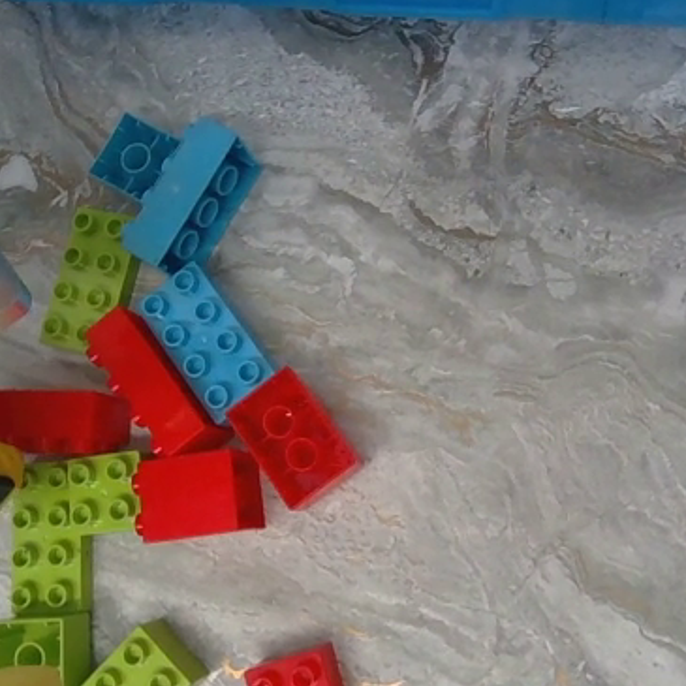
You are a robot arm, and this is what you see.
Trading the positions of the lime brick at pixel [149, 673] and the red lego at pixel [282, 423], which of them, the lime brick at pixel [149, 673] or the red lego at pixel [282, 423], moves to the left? the red lego
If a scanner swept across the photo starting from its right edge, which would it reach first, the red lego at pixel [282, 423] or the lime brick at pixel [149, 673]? the red lego
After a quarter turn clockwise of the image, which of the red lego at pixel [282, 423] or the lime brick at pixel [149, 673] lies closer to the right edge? the red lego
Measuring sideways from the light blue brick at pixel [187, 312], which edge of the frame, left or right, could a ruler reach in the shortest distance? left
